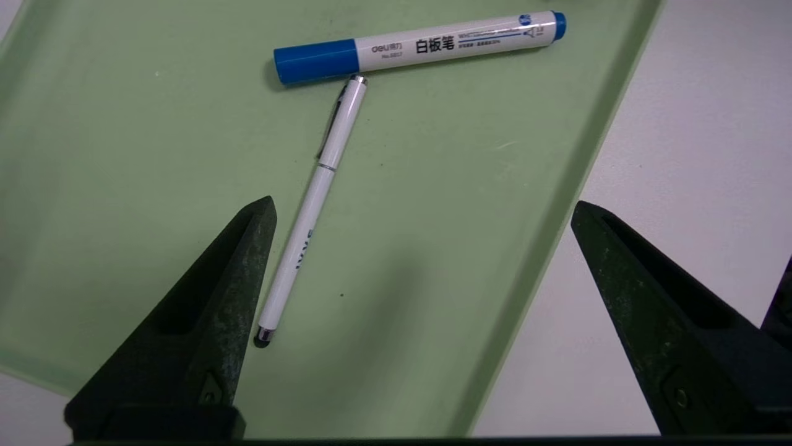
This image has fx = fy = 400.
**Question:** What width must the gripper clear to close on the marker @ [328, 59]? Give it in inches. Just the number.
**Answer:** 0.6

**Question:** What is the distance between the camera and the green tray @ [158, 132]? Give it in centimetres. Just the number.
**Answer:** 19.0

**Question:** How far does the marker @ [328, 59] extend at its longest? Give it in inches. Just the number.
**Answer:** 5.6

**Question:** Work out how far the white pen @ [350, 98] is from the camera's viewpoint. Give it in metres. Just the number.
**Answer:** 0.193

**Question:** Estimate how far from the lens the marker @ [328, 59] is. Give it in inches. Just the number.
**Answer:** 7.3

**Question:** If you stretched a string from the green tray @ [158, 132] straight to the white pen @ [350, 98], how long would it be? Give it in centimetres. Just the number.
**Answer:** 9.4

